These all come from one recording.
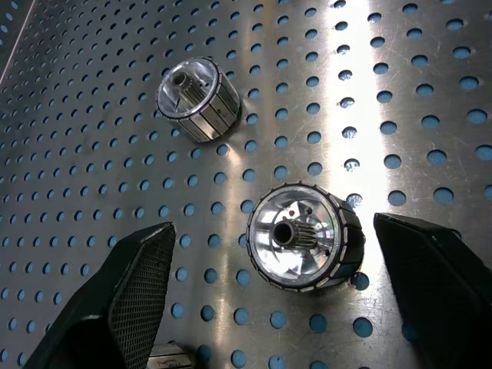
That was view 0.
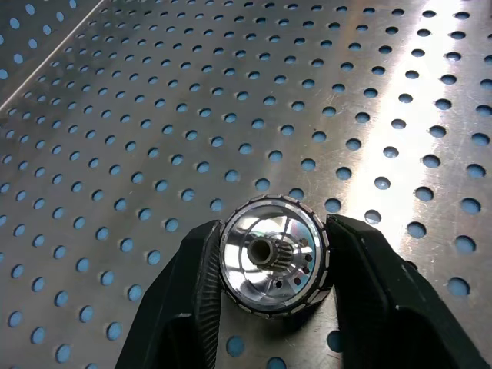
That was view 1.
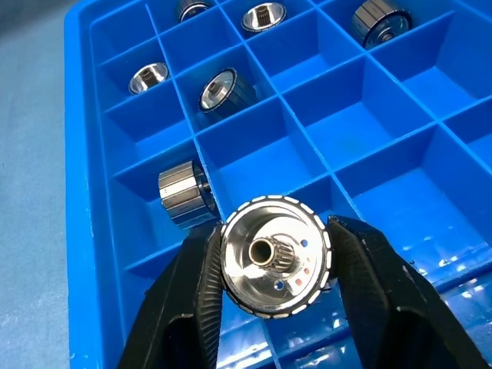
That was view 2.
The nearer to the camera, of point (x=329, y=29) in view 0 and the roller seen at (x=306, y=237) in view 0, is the roller seen at (x=306, y=237) in view 0.
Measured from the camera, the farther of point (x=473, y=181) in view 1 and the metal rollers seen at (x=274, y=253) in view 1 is point (x=473, y=181) in view 1.
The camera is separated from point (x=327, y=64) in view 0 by 14.8 cm.
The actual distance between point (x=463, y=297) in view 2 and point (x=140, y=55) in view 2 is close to 24.1 cm.
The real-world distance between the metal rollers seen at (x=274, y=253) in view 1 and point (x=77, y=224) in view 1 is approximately 11.6 cm.
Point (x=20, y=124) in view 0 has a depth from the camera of 23.7 cm.
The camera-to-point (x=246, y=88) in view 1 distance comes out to 17.5 cm.
